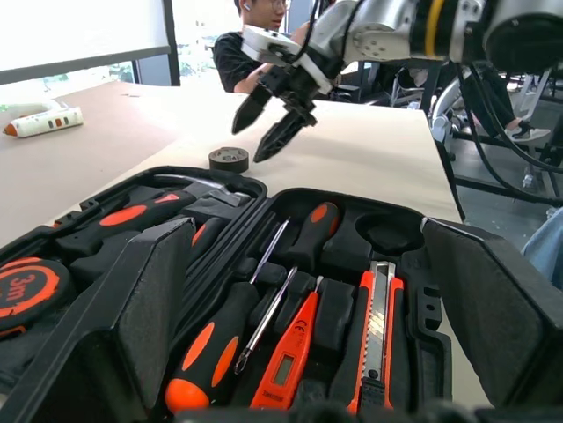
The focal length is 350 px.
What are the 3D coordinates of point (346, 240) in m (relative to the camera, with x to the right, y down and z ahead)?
(0.050, 0.021, 0.272)

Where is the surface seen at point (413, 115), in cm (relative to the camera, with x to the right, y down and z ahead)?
(25.9, -19.3, 68.6)

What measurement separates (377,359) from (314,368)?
0.114 ft

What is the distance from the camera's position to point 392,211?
0.309m

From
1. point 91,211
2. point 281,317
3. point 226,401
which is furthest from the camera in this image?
point 91,211

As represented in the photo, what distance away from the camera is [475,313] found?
7.6cm

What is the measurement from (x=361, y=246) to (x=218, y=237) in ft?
0.355

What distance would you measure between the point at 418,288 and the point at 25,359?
0.226 metres

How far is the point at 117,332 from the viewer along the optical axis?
58 millimetres

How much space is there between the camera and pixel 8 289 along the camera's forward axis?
0.208 metres

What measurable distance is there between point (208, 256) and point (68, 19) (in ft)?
3.238

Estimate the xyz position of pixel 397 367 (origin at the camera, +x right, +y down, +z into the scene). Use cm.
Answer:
(6.1, 8.3, 18.4)

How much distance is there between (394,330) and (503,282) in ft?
0.491

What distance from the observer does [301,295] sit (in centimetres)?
22.2

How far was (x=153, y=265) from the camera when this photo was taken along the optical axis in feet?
0.238

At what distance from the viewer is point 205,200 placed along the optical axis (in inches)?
12.39

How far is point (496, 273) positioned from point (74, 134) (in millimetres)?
601

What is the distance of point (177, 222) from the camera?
94mm

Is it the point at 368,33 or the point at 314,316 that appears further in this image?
the point at 368,33

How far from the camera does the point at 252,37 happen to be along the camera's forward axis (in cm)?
36.3

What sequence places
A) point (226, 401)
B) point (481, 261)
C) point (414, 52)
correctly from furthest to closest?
point (414, 52), point (226, 401), point (481, 261)

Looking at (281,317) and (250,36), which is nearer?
(281,317)
